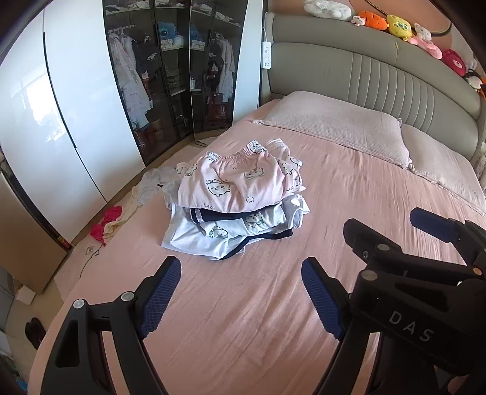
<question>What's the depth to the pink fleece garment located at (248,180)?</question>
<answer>31.5 centimeters</answer>
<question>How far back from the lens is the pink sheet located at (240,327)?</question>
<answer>26.0 centimeters</answer>
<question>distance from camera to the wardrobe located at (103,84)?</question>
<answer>71.5 centimeters</answer>
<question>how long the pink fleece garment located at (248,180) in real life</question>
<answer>21.3 centimeters</answer>
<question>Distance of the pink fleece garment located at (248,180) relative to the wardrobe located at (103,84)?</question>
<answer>116.8 centimeters</answer>
